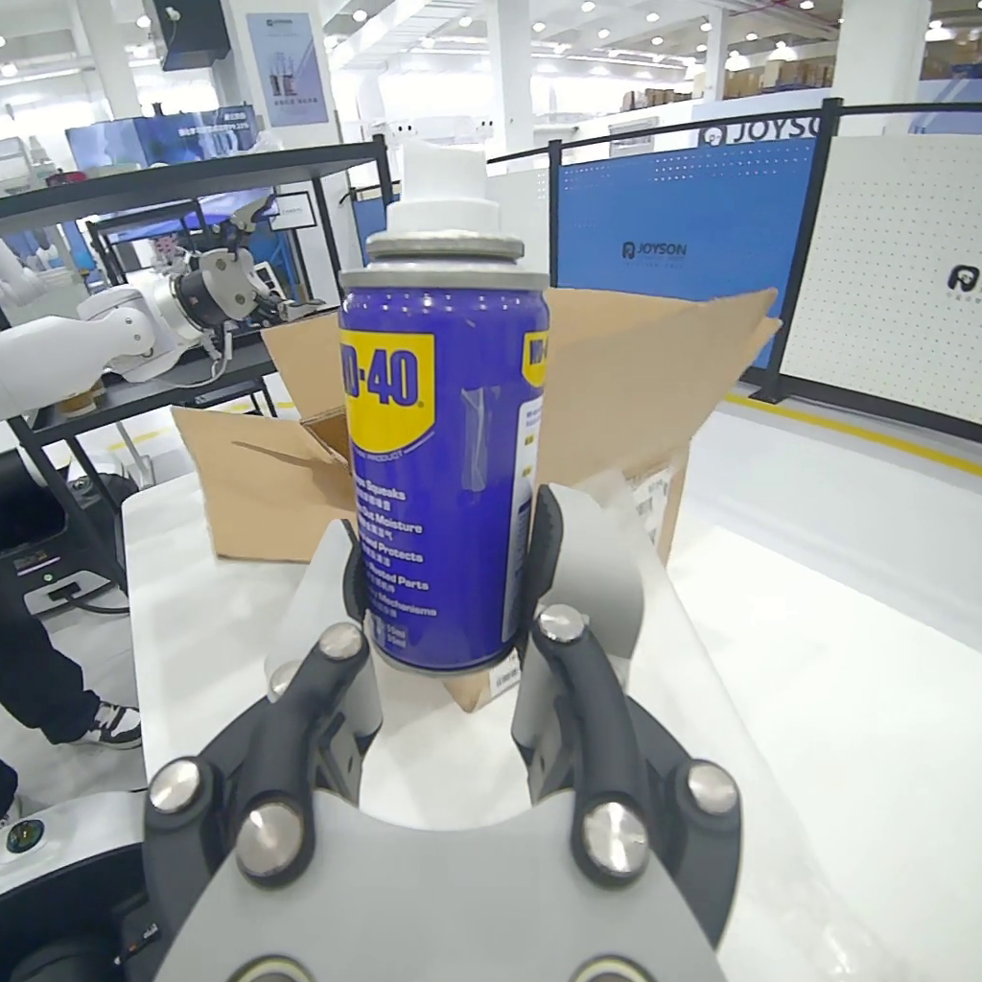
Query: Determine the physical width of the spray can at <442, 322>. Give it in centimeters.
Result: 3.9 cm
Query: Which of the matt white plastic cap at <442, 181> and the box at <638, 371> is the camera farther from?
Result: the box
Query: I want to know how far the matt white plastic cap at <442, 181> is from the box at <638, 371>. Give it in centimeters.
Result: 19.2 cm
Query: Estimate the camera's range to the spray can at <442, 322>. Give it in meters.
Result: 0.078 m
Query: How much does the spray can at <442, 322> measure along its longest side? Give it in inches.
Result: 4.3 in
